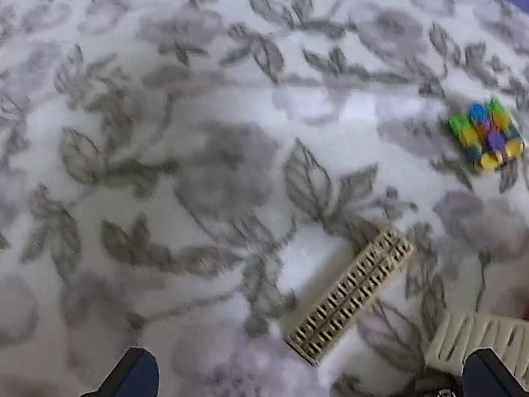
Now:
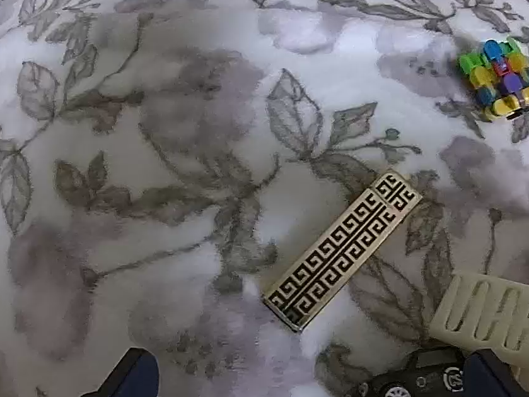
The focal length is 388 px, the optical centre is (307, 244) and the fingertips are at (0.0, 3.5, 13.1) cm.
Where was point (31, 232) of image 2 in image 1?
[81, 283]
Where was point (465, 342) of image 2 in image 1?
[455, 369]
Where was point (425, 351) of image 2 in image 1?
[422, 378]
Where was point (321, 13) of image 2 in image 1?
[327, 86]
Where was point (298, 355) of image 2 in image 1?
[315, 384]
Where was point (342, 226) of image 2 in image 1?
[349, 276]
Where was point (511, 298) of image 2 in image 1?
[492, 330]
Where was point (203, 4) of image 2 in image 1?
[223, 78]
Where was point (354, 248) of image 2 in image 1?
[359, 294]
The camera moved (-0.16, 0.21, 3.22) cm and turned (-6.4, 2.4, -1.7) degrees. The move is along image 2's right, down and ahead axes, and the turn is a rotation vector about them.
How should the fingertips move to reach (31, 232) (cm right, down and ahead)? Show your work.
Match in image 1: (81, 283)
Lens distortion: too large to triangulate
Estimated depth ≈ 14.5 cm
Right of the camera ≈ -12.7 cm
Down from the camera ≈ -0.5 cm
Offset = (right, down, depth) − fingertips = (-12.7, -0.5, 14.5) − (0.0, 3.5, 13.1) = (-12.7, -4.0, 1.4) cm
Would closing now pinch that exact spot? no
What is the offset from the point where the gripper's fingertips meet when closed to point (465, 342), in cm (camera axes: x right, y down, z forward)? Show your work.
Match in image 1: (455, 369)
Lens distortion: noticeable, but triangulation still works here
Without the rotation = (455, 369) rotated by (6.4, -2.4, 1.7) degrees = (430, 325)
Shift in x = 430 − 465 = -35 px
Pixels from centre = 430 − 307 = 123 px
Depth = (focal length × move right − pixels from centre × move ahead) ÷ shift = (388 × (-0.16) − 123 × 3.22) ÷ (-35) = (-62.08 − 396.06) ÷ (-35) = -458.14 ÷ (-35) = 13.1 cm
Right of the camera ≈ 5.8 cm
Down from the camera ≈ 3.6 cm
Offset = (right, down, depth) − fingertips = (5.8, 3.6, 13.1) − (0.0, 3.5, 13.1) = (5.8, 0.1, 0.0) cm
Would closing now pinch that exact spot? no
